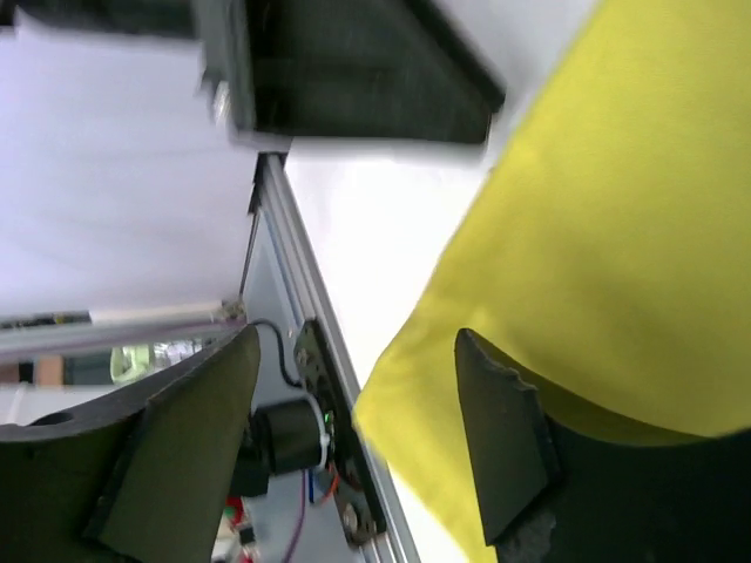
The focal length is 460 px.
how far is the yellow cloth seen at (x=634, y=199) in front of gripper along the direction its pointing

Something like 2.8 centimeters.

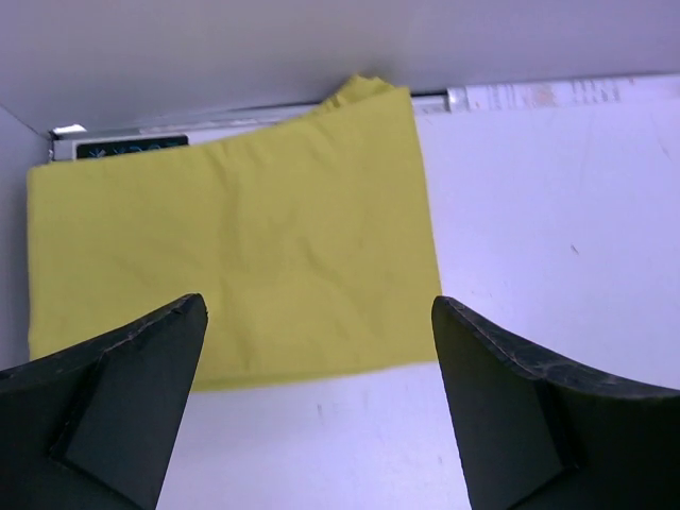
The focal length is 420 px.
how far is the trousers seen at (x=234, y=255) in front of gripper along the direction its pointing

Something like 17.5 centimeters.

